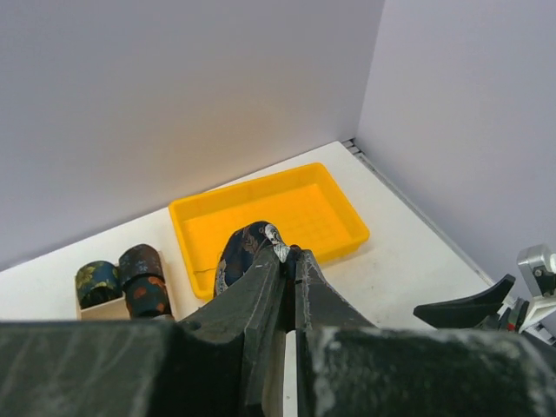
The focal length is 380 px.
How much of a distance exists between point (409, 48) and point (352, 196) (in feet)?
1.18

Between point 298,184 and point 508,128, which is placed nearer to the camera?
point 508,128

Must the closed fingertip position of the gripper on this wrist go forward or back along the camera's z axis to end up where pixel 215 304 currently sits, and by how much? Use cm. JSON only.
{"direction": "back", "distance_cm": 5.9}

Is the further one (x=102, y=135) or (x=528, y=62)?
(x=102, y=135)

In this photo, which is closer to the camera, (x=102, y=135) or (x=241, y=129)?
(x=102, y=135)

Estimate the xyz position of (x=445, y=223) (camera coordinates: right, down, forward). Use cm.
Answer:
(40.6, 3.7, 88.4)

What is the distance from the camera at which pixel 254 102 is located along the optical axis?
0.82 metres

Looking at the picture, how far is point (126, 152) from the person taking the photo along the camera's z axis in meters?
0.75

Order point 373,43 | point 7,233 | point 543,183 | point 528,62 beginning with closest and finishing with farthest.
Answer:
1. point 528,62
2. point 543,183
3. point 7,233
4. point 373,43

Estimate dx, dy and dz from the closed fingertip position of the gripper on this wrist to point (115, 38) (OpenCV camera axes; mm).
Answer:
(-253, -279, 444)

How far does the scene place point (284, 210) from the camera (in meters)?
0.90

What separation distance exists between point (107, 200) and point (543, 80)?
83.9 cm

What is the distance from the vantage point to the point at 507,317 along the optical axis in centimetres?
33.6

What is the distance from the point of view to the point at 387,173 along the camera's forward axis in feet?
3.33

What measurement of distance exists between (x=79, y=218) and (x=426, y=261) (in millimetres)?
744

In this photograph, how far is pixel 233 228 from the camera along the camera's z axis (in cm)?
86.0

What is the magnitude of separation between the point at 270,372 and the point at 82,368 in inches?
2.63

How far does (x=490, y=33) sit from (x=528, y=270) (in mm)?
497

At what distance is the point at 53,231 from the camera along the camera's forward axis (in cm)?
78.9

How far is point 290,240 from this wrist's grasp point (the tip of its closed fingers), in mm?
693

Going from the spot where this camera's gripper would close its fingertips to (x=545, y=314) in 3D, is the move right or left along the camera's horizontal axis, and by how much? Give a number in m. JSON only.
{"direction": "right", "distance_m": 0.234}

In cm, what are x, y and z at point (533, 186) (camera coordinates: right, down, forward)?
(47.1, -4.1, 65.6)

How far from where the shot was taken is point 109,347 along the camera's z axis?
34mm

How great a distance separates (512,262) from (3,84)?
0.95 metres

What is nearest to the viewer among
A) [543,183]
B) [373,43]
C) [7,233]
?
[543,183]

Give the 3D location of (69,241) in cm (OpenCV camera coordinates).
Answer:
(-44.3, 7.0, 83.0)

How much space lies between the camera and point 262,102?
83.1cm
